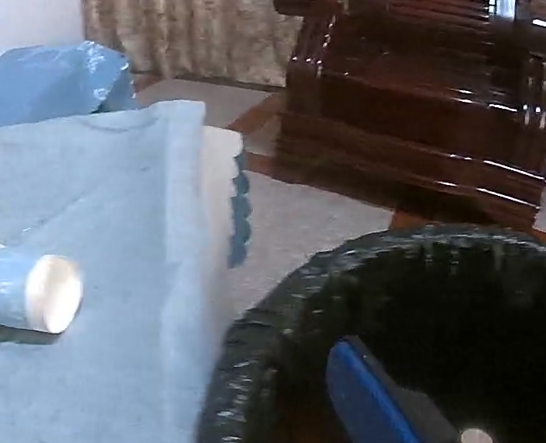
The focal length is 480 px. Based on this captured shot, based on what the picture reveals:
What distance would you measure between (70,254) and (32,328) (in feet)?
0.308

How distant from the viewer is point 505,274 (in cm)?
33.4

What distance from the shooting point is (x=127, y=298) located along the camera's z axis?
299 millimetres

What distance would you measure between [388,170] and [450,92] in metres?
0.277

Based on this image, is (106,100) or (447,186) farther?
(447,186)

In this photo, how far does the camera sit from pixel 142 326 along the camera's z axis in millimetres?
273

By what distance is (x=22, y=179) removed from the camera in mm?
434

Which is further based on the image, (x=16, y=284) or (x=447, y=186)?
(x=447, y=186)

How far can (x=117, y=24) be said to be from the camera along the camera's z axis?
2329 millimetres

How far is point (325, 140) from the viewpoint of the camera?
4.410ft

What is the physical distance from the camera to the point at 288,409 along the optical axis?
0.840ft

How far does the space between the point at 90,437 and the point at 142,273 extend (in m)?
0.126

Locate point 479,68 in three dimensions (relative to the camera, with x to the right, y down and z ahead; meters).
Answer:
(0.706, -0.472, 1.411)

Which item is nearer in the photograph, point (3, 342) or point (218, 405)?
point (218, 405)

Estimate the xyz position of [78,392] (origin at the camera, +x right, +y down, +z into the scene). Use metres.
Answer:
(-0.103, 0.097, 0.238)

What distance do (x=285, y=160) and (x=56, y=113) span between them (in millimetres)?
817

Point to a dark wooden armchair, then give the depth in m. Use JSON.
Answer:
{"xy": [431, 41], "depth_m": 1.570}

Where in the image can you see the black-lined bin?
[446, 422]

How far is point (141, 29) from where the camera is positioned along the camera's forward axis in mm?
2301
